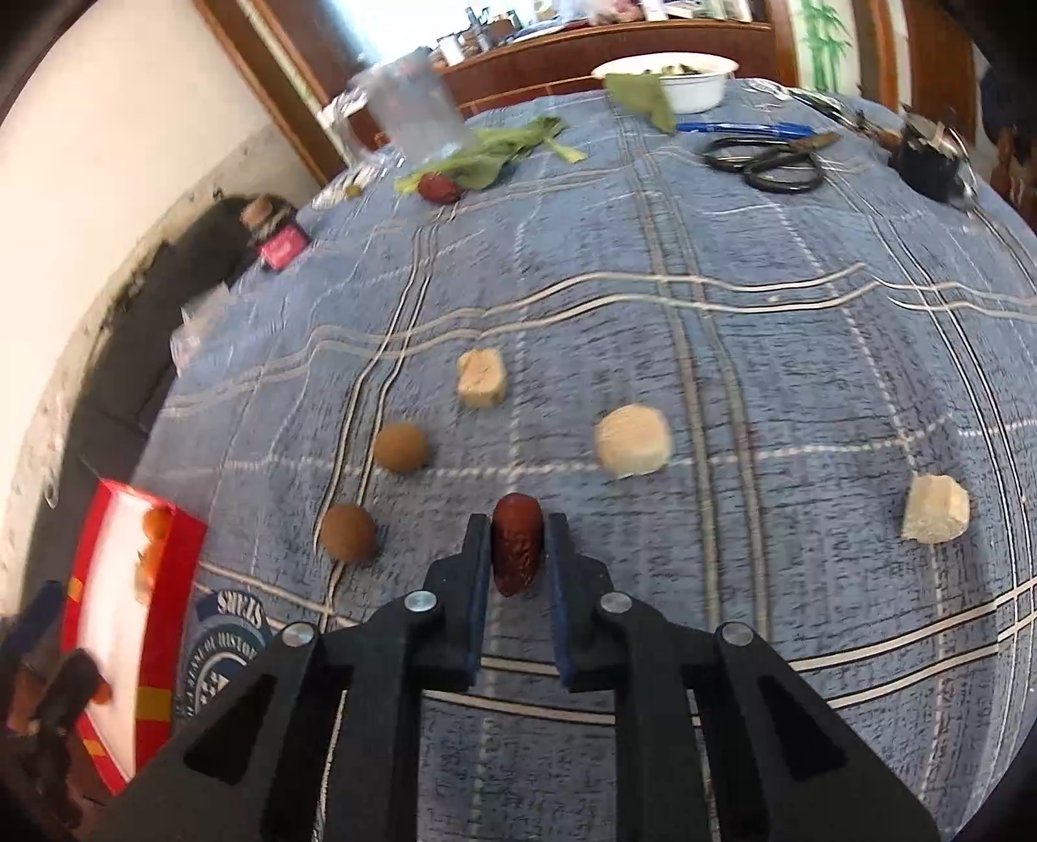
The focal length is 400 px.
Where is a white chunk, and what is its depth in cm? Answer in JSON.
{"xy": [632, 436], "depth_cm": 12.4}
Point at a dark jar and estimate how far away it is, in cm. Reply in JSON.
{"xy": [279, 238], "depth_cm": 34.9}
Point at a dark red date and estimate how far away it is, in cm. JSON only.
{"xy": [516, 527], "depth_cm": 11.7}
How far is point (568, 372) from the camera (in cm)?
16.0
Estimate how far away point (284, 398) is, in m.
0.229
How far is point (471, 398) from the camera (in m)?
0.162
